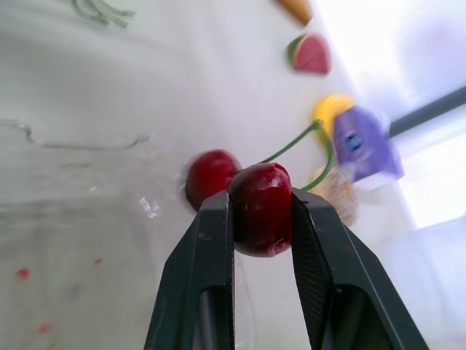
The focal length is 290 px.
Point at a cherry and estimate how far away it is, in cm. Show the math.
Pixel: (259, 191)
Edge pixels: (256, 165), (268, 256)
Size in the image = √((268 - 256)² + (256 - 165)²) = 92 px
Actual size ≈ 2.9 cm
Distance = focal length × actual size / size in the image = 290 × 2.9 / 92 = 9.1 cm
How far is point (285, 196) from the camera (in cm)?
8.8
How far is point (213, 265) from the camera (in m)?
0.061
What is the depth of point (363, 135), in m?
0.448
